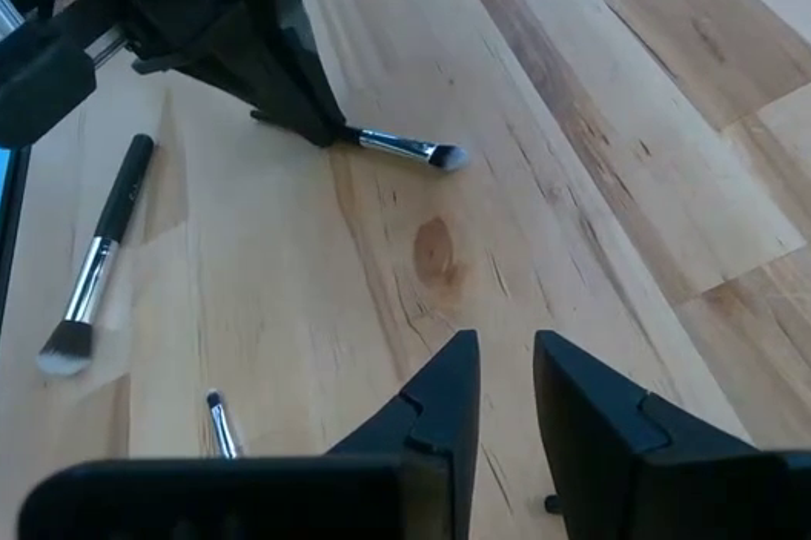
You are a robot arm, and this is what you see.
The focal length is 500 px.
Suppose the left side of the image were blacked out. Would the silver ferrule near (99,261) be hidden? Answer: yes
Turning the photo 90 degrees so its left edge becomes the bottom, would the silver ferrule be below or above the gripper? Answer: below
